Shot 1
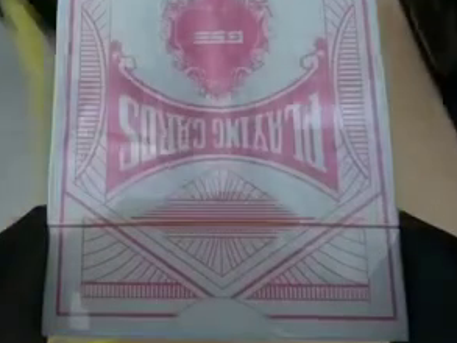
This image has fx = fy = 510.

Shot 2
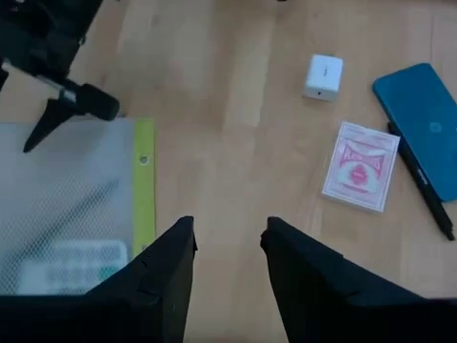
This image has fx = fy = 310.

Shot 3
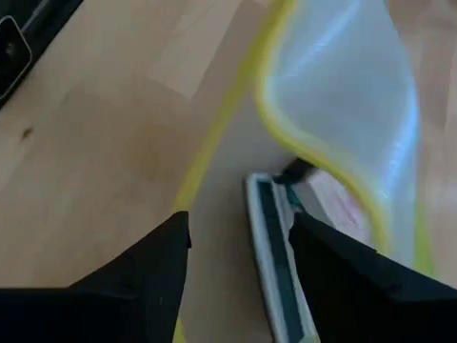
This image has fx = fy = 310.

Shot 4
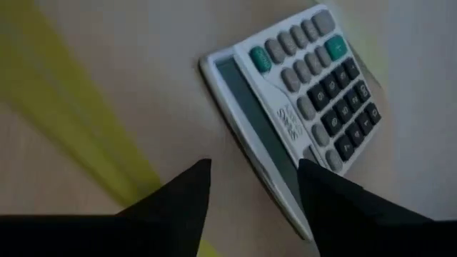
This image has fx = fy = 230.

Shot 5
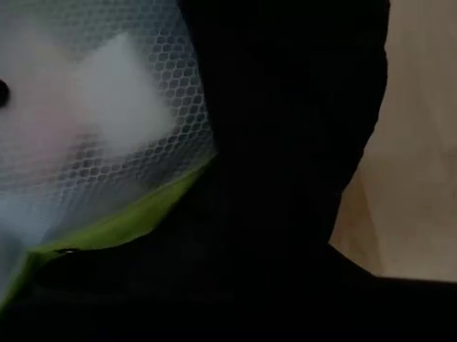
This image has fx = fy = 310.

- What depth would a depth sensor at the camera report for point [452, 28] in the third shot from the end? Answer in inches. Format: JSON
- {"estimate_in": 16.1}
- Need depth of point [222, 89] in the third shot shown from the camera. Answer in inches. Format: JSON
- {"estimate_in": 10.7}
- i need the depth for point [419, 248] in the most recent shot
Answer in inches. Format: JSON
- {"estimate_in": 6.9}
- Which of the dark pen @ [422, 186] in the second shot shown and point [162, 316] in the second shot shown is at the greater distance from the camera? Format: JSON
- {"estimate": "dark pen @ [422, 186] in the second shot shown"}
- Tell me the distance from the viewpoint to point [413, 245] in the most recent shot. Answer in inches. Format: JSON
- {"estimate_in": 6.9}
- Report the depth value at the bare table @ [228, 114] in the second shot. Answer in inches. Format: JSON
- {"estimate_in": 15.7}
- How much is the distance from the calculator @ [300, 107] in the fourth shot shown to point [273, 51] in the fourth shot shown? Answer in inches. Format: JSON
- {"estimate_in": 2.0}
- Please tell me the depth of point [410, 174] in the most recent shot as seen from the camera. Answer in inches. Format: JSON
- {"estimate_in": 7.0}
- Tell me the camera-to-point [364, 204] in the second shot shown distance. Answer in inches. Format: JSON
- {"estimate_in": 13.8}
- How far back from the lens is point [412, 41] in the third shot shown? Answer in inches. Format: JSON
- {"estimate_in": 14.8}
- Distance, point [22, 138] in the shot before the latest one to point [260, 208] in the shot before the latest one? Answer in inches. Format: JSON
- {"estimate_in": 7.3}
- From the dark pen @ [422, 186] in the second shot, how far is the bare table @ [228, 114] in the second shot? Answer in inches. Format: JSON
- {"estimate_in": 9.4}
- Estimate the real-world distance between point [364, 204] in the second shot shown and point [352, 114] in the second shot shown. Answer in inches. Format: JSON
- {"estimate_in": 4.6}
